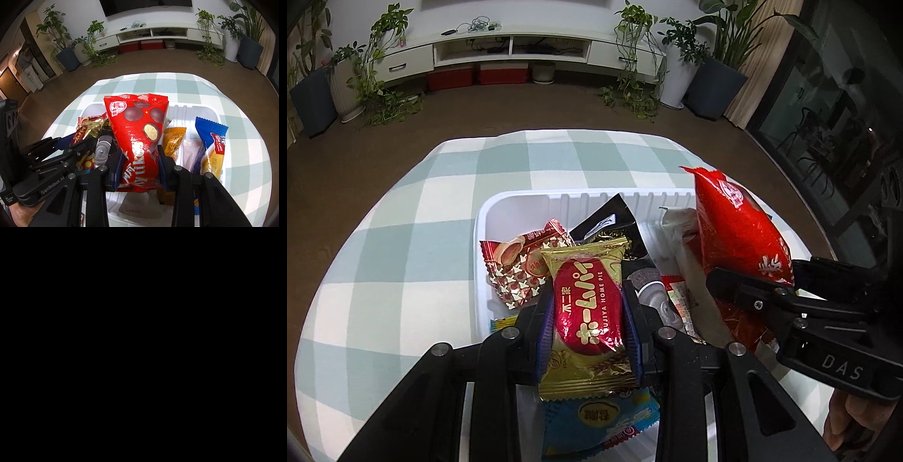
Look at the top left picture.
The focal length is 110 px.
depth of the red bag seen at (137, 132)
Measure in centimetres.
9 centimetres, roughly.
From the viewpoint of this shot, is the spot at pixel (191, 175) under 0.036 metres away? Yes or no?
No.
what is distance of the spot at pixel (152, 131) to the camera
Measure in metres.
0.09 metres or so.
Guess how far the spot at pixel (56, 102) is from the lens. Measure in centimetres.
The spot at pixel (56, 102) sits about 126 centimetres away.
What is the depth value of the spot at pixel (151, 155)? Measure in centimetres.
I'd estimate 9 centimetres.
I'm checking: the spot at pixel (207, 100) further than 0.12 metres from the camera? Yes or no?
Yes.
